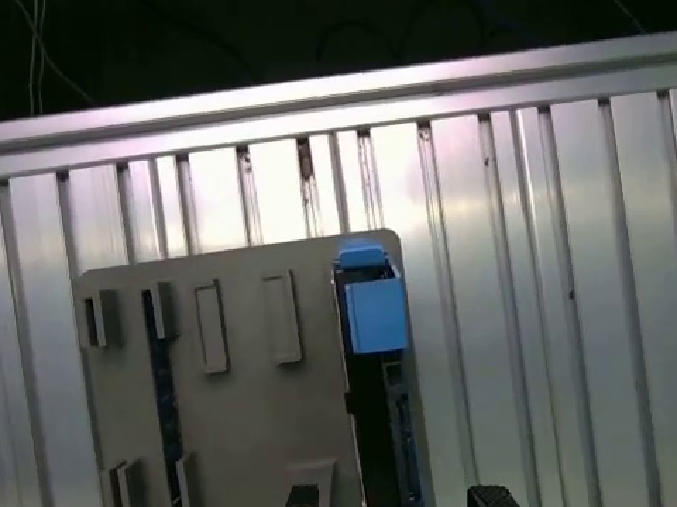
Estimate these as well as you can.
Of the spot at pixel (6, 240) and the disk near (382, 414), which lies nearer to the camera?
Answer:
It looks like the disk near (382, 414) is nearer.
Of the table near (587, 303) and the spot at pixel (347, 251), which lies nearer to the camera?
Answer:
It looks like the spot at pixel (347, 251) is nearer.
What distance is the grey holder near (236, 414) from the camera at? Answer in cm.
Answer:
Its depth is about 35.3 cm.
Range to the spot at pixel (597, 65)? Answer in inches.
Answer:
Looks like 14.5 in.
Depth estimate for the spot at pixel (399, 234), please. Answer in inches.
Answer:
About 14.4 in from the camera.
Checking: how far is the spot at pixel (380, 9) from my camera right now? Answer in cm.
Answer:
It's 123.2 cm away.
